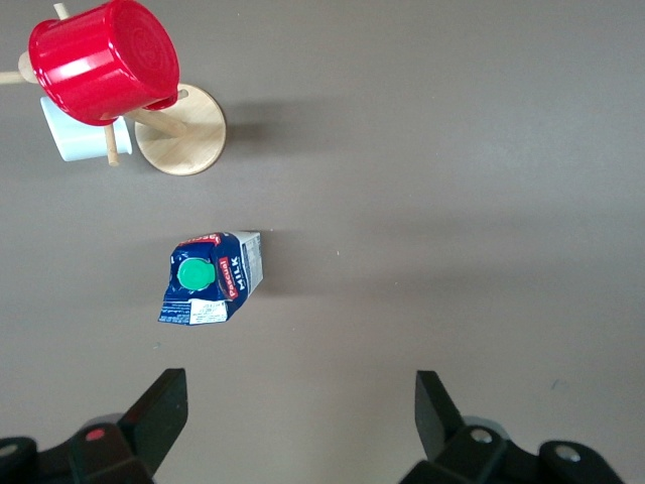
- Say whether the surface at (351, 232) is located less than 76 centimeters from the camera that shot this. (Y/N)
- Y
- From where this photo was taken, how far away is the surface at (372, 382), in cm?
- about 61.2 centimeters
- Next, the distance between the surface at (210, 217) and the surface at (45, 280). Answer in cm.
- about 26.9 centimeters
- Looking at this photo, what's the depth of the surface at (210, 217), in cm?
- about 57.2 centimeters
